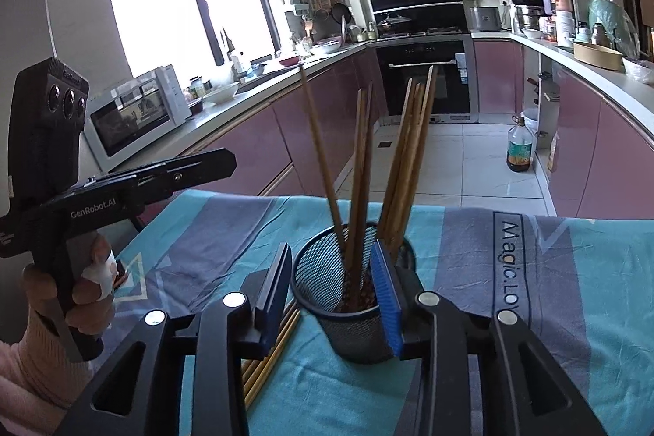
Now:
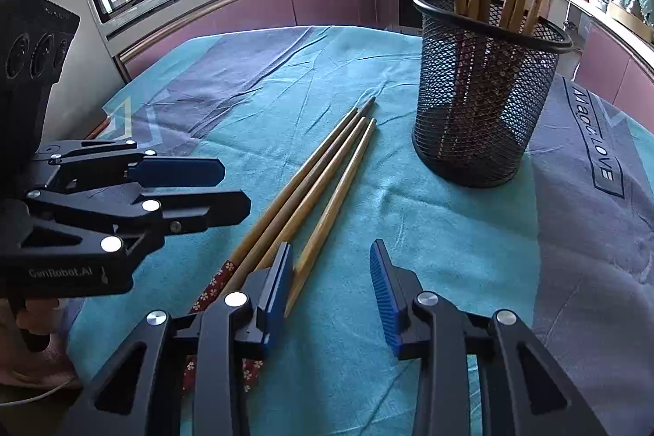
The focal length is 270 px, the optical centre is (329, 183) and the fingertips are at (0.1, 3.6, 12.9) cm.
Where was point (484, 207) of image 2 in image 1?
[366, 377]
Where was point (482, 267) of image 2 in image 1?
[354, 418]
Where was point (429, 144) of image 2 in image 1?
[328, 338]
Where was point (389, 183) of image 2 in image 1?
[305, 362]
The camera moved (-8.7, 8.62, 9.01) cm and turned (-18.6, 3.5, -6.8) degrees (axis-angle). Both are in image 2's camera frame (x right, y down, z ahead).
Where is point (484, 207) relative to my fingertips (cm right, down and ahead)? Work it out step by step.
Match in image 1: (366, 377)
Lens distortion: too large to triangulate
Estimated depth ≈ 13.7 cm
Right of the camera ≈ 8.9 cm
Down from the camera ≈ 1.3 cm
Offset = (right, down, depth) - fingertips = (8.9, 1.3, 13.7) - (0.1, 3.6, 12.9) = (8.8, -2.3, 0.8) cm
Would closing now pinch that exact spot? no
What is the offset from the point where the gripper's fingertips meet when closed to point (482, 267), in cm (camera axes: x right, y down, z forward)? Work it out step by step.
Match in image 1: (354, 418)
Lens distortion: too large to triangulate
Estimated depth ≈ 11.5 cm
Right of the camera ≈ 7.7 cm
Down from the camera ≈ 4.2 cm
Offset = (right, down, depth) - fingertips = (7.7, 4.2, 11.5) - (0.1, 3.6, 12.9) = (7.6, 0.6, -1.4) cm
Would closing now pinch that exact spot? no
